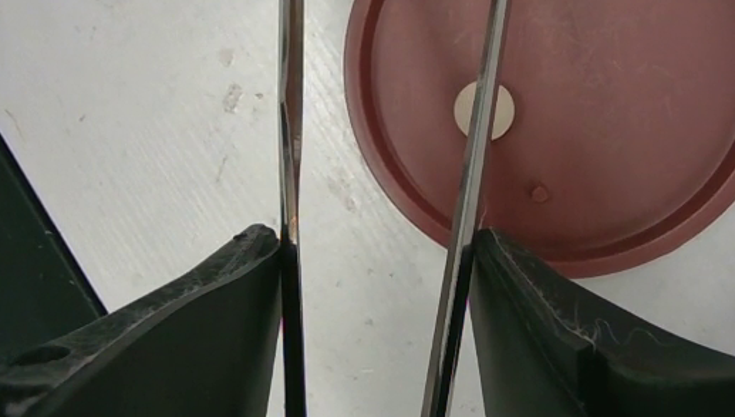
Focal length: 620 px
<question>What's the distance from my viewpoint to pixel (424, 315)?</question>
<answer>24.6 centimetres.</answer>
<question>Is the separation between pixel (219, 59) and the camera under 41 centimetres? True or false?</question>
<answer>True.</answer>
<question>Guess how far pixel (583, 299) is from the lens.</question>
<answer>9.6 centimetres.</answer>
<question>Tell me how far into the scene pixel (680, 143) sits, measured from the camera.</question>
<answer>20.5 centimetres.</answer>
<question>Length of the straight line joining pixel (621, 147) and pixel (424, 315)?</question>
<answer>9.8 centimetres.</answer>
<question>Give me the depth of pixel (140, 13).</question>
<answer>25.5 centimetres.</answer>
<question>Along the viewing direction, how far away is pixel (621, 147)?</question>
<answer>21.0 centimetres.</answer>
